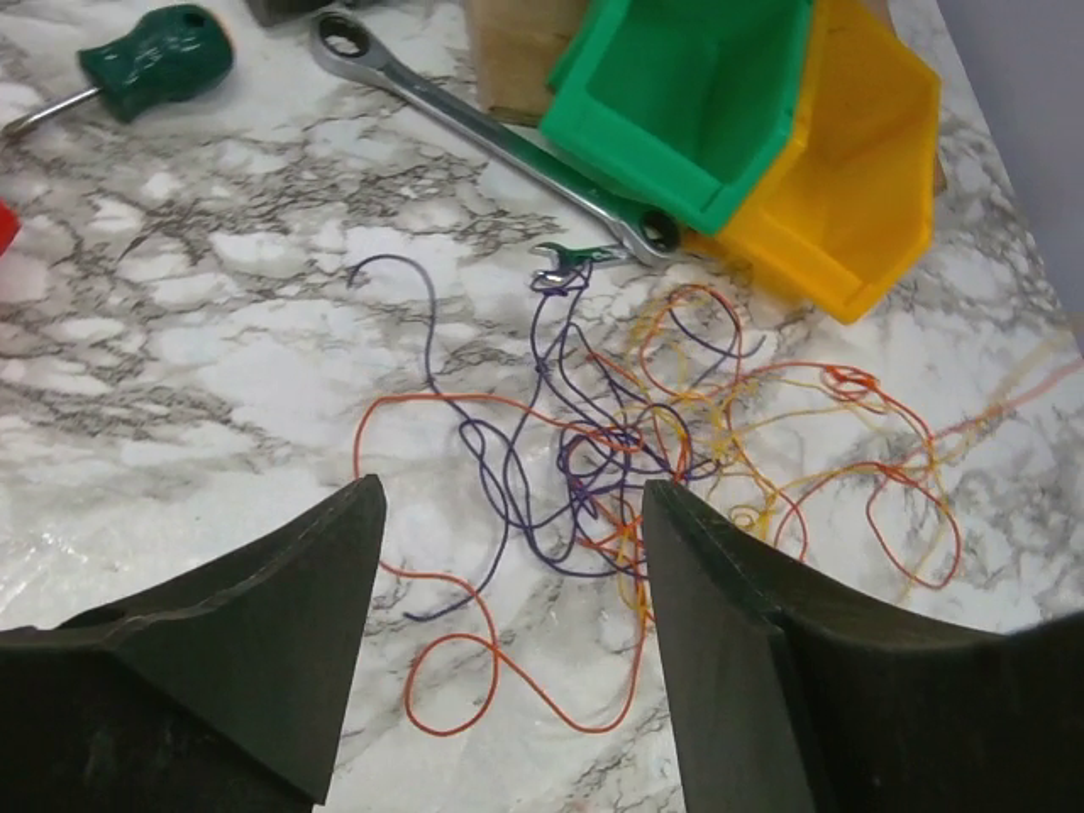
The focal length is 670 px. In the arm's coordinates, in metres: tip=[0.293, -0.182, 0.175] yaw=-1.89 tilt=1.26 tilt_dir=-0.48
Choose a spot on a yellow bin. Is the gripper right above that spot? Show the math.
Yellow bin: at (834, 224)
Going straight down, the gripper lands at: (366, 573)
Gap right in the picture ≈ 0.303 m
Gap up in the picture ≈ 0.257 m
Picture right, in the arm's axes = (cos(yaw), sin(yaw)) = (cos(-1.89), sin(-1.89)) = (-0.314, -0.949)
Picture up, in the arm's axes = (-sin(yaw), cos(yaw)) = (0.949, -0.314)
Move = gap right × picture right + gap up × picture up = 0.303 × (-0.314, -0.949) + 0.257 × (0.949, -0.314) = (0.149, -0.368) m
Target = tip + move = (0.293, -0.182) + (0.149, -0.368) = (0.442, -0.550) m
Length of the move = √(0.149² + (-0.368)²) = 0.397 m
Lined up (within 0.02 m)? 0.397 ≥ 0.02, so no
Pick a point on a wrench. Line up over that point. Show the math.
Wrench: at (348, 51)
Going straight down, the gripper lands at: (366, 573)
Gap right in the picture ≈ -0.037 m
Gap up in the picture ≈ 0.263 m
Picture right, in the arm's axes = (cos(yaw), sin(yaw)) = (cos(-1.89), sin(-1.89)) = (-0.314, -0.949)
Picture up, in the arm's axes = (-sin(yaw), cos(yaw)) = (0.949, -0.314)
Move = gap right × picture right + gap up × picture up = -0.037 × (-0.314, -0.949) + 0.263 × (0.949, -0.314) = (0.261, -0.047) m
Target = tip + move = (0.293, -0.182) + (0.261, -0.047) = (0.554, -0.229) m
Length of the move = √(0.261² + (-0.047)²) = 0.265 m
Lined up before moving (within 0.02 m)? 0.265 ≥ 0.02, so no
